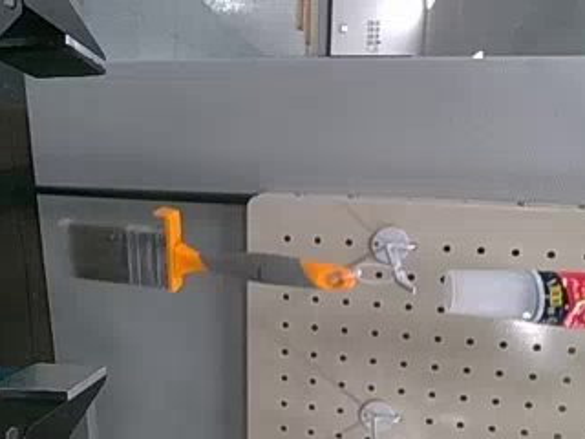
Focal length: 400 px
The yellow paint brush seen at (x=183, y=260) is at a depth of 11.9 inches.
The distance from the camera to pixel (x=448, y=92) is 13.9 inches.
Pixel (x=366, y=264) is at a depth of 14.4 inches.
The depth of pixel (x=350, y=216) is 14.2 inches.
The depth of pixel (x=79, y=321) is 18.7 inches.
